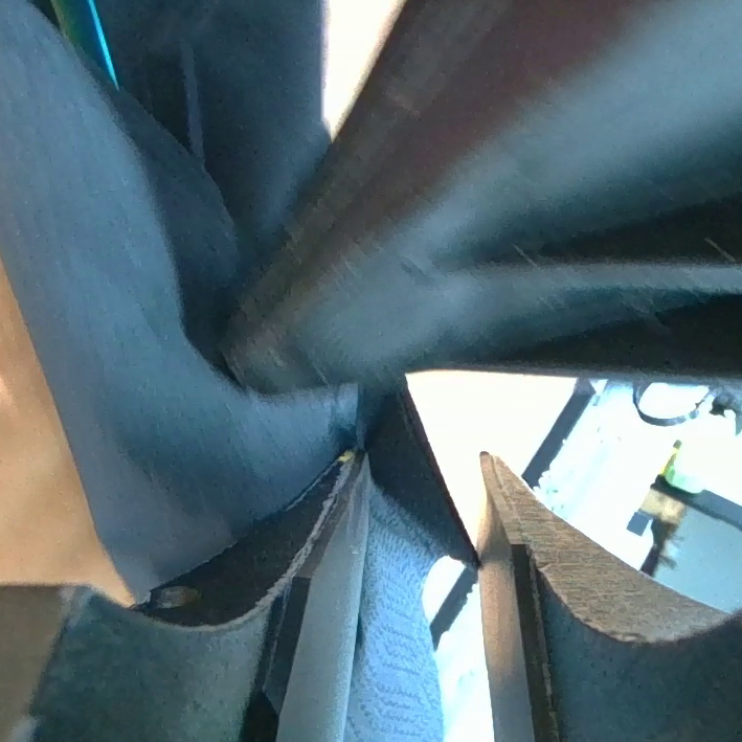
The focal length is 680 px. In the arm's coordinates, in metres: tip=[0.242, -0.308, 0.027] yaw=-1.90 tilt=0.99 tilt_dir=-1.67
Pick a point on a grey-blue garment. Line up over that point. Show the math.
Grey-blue garment: pixel (137, 207)
Spot straight below the gripper: (400, 459)
Error right in the picture ≈ -0.040 m
Error up in the picture ≈ 0.072 m
Picture right, in the arm's axes = (cos(yaw), sin(yaw)) = (cos(-1.90), sin(-1.90)) = (-0.323, -0.946)
Picture up, in the arm's axes = (-sin(yaw), cos(yaw)) = (0.946, -0.323)
Move = error right * picture right + error up * picture up = -0.040 * (-0.323, -0.946) + 0.072 * (0.946, -0.323) = (0.081, 0.015) m
Target = tip + move = (0.242, -0.308) + (0.081, 0.015) = (0.323, -0.293) m
Distance to move = sqrt(0.081^2 + 0.015^2) = 0.082 m
Lined up before moving (within 0.02 m)? 0.082 >= 0.02, so no
